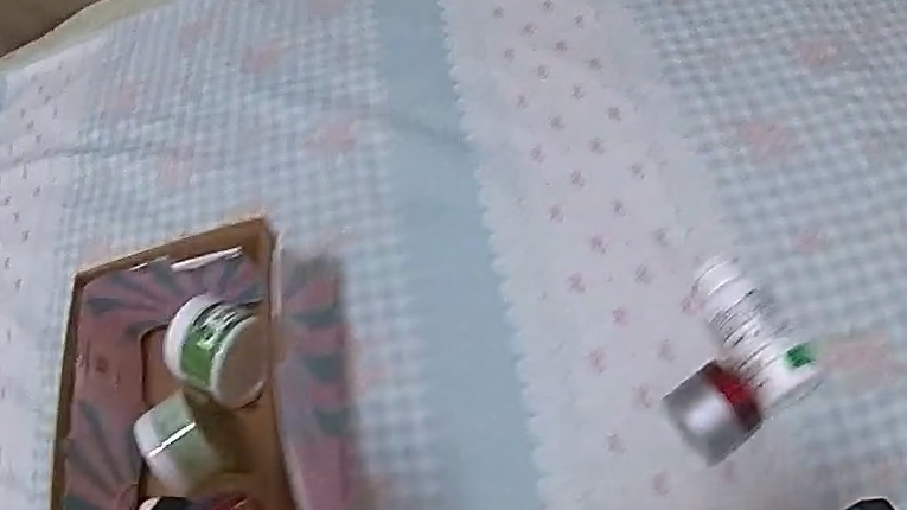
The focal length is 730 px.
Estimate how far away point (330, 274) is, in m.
0.546
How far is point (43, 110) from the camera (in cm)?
71.7
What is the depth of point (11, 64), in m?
0.787
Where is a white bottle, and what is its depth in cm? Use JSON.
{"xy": [777, 365], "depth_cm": 42.2}
